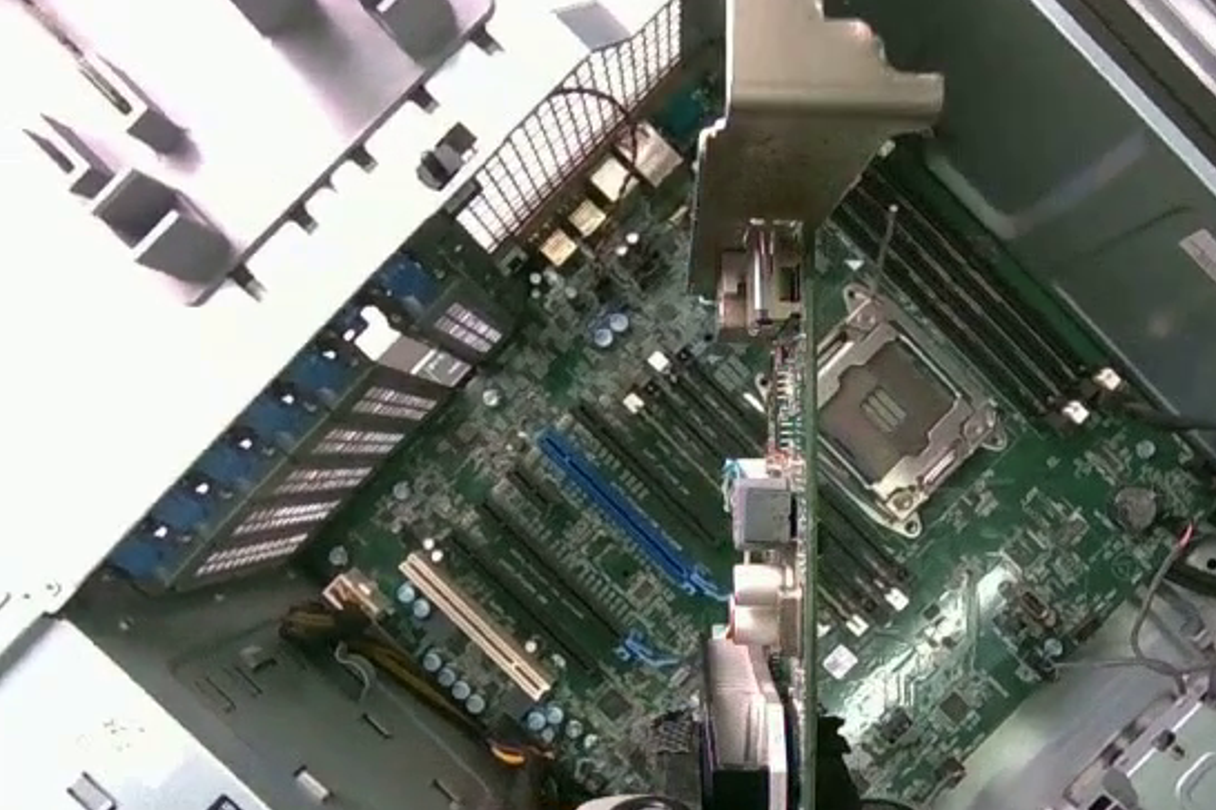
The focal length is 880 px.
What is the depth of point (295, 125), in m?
0.405
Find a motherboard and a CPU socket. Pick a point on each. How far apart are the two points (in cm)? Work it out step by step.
Motherboard: at (544, 546), depth ~ 39.8 cm
CPU socket: at (905, 417), depth ~ 39.6 cm
Offset across the image ~ 17.3 cm
Depth offset = 39.8 - 39.6 = 0.2 cm
Distance = sqrt(offset across the image**2 + depth offset**2) = sqrt(17.3**2 + 0.2**2) = 17.3 cm
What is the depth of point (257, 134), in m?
0.405
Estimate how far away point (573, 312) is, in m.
0.395
